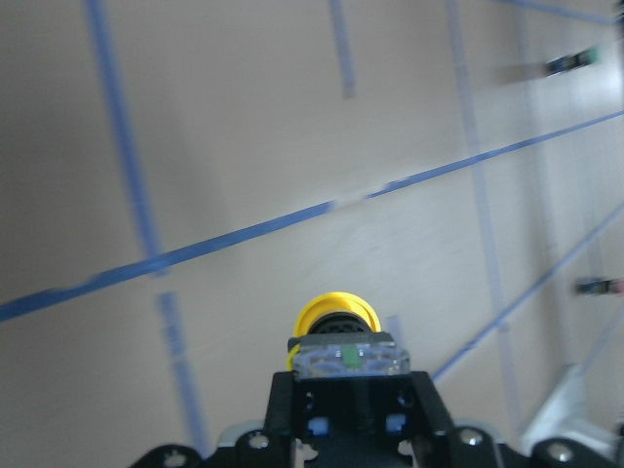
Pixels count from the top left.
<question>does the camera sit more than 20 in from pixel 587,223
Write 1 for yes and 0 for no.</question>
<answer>1</answer>
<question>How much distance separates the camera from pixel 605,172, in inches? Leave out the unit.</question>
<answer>44</answer>
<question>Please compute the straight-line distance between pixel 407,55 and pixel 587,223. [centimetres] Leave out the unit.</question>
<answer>69</answer>
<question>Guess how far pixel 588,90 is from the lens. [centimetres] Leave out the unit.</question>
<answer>104</answer>
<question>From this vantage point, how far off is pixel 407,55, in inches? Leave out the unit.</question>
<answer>22</answer>
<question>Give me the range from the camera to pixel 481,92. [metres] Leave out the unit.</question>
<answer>0.68</answer>
